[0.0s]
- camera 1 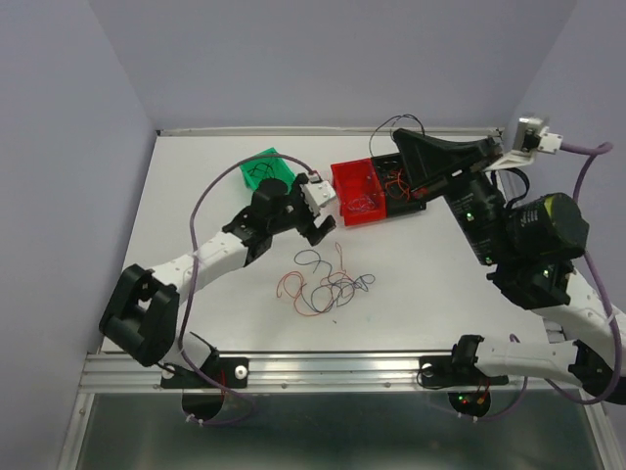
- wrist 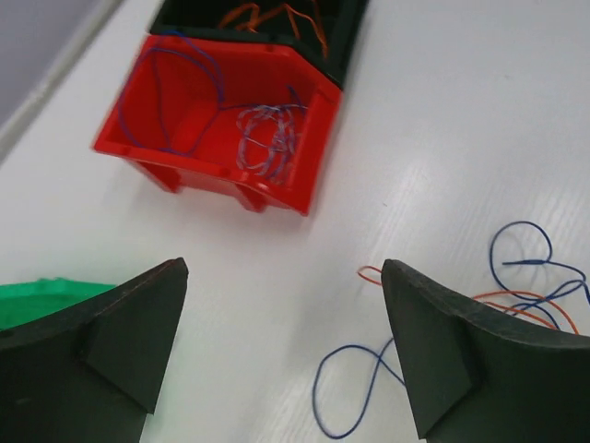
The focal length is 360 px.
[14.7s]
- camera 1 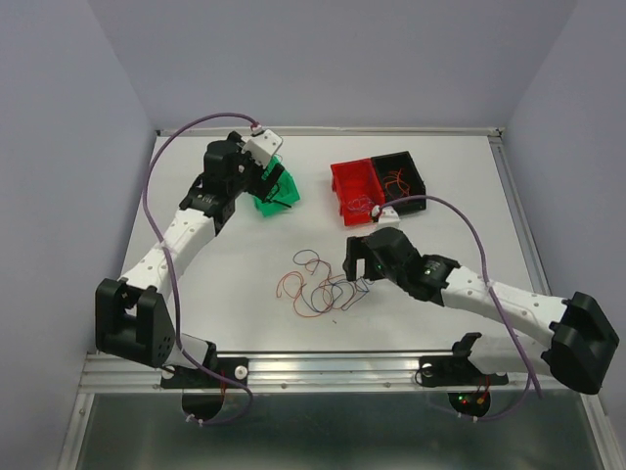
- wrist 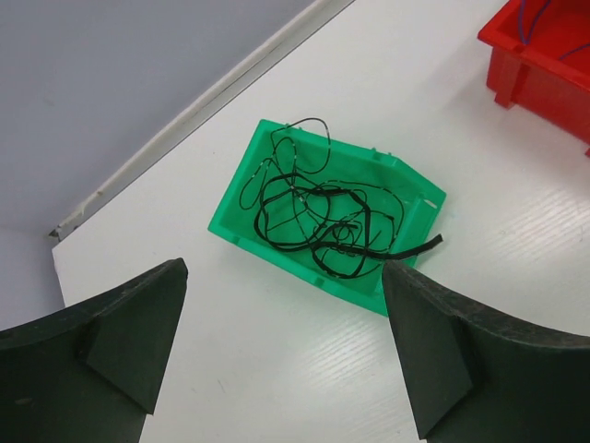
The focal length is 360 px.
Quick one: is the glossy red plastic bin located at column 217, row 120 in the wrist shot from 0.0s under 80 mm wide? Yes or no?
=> No
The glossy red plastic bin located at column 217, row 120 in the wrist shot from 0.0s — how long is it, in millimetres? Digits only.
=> 179
